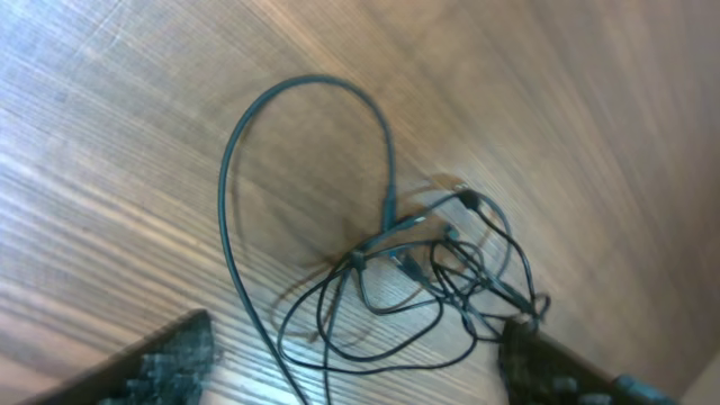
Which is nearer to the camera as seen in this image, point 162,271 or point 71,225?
point 71,225

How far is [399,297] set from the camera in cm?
33.0

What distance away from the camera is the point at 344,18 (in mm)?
231

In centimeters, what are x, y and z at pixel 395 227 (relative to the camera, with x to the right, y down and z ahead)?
(2.8, 2.0, 30.2)

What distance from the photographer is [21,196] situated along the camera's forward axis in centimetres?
19.3

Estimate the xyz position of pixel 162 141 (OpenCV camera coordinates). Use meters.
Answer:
(-0.116, -0.037, 0.212)

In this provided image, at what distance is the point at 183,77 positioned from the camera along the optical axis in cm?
20.6

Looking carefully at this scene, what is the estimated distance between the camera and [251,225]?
25.1cm

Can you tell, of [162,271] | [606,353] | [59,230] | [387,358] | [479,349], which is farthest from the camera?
[606,353]

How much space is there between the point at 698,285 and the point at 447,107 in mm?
607

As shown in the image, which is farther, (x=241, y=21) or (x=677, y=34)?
(x=677, y=34)

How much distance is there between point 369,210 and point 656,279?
0.50 m

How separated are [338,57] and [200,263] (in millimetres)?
165

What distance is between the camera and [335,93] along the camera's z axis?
244mm

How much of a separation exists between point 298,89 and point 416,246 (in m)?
0.17

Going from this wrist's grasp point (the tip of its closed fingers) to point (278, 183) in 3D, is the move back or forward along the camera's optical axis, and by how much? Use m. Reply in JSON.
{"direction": "forward", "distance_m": 0.153}

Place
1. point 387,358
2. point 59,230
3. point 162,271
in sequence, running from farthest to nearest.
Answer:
point 387,358 → point 162,271 → point 59,230

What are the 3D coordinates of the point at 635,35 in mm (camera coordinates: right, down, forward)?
(260, -160, 342)

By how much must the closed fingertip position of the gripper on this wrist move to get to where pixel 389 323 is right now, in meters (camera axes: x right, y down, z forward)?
(0.028, 0.077, 0.241)

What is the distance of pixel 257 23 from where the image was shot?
212 mm

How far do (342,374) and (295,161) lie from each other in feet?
0.67

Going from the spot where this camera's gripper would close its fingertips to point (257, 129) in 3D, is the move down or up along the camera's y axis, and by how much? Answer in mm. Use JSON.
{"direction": "up", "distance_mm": 81}

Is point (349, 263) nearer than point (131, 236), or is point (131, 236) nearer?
point (131, 236)

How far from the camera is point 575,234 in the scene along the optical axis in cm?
40.7

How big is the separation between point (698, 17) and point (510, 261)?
313 millimetres

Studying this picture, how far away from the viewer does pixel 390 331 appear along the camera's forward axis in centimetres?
34.0

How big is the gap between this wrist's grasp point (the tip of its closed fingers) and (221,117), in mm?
174
